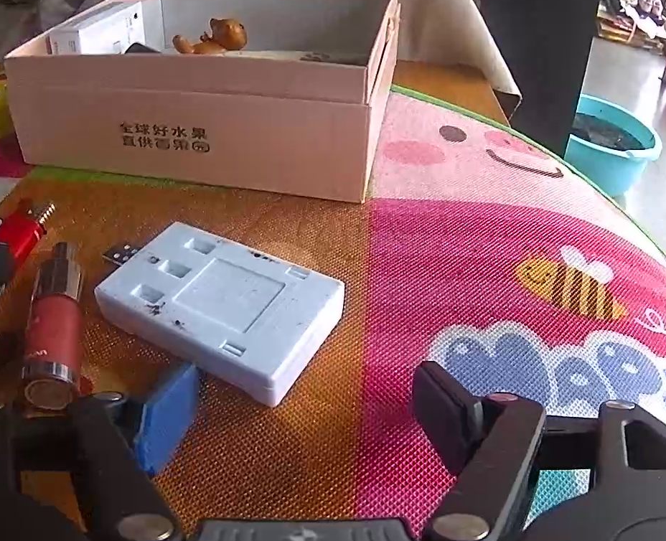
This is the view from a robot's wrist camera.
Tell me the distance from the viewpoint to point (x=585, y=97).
Approx. 138 centimeters.

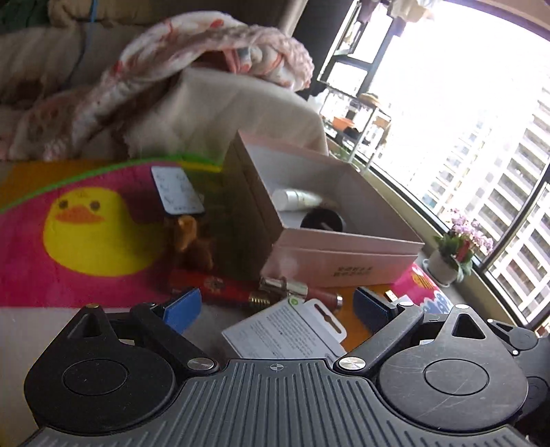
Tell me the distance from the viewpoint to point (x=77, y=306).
Approx. 13 centimeters.

